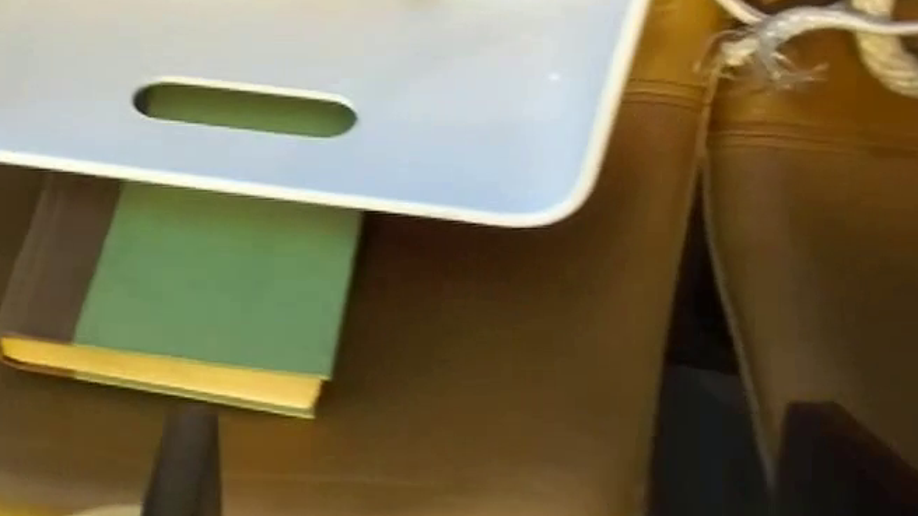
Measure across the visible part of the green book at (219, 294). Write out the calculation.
Real size ≈ 14.6 cm
Edges: (16, 260), (342, 316)
Size in the image = √((342 − 16)² + (316 − 260)²) = 331 px
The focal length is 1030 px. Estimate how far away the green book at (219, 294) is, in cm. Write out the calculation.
Distance = focal length × real size ÷ size in the image = 1030 × 14.6 ÷ 331 = 45.4 cm
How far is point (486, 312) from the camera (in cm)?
47.0
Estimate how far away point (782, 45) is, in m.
0.496
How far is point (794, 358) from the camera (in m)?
0.472
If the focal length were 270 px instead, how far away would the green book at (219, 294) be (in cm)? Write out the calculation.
Distance = focal length × real size ÷ size in the image = 270 × 14.6 ÷ 331 = 11.9 cm
